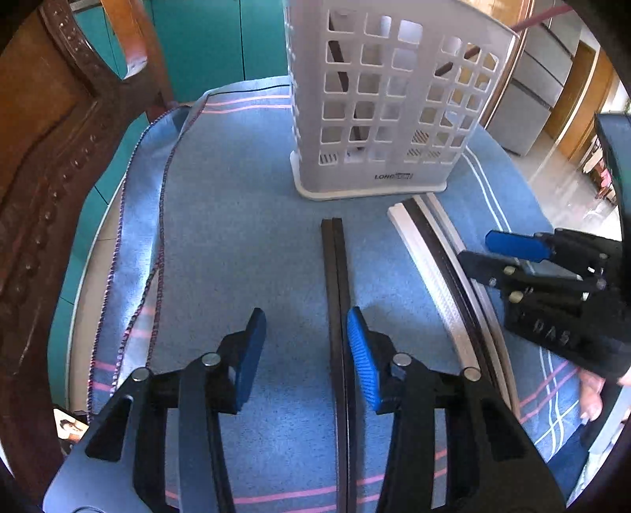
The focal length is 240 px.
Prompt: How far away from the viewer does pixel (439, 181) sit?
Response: The camera is 17.5 cm from pixel (439, 181).

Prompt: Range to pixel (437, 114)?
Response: The depth is 11.6 cm.

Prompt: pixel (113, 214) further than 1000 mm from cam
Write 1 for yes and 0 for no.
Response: 0

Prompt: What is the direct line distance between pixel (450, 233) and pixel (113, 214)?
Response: roughly 95.2 cm

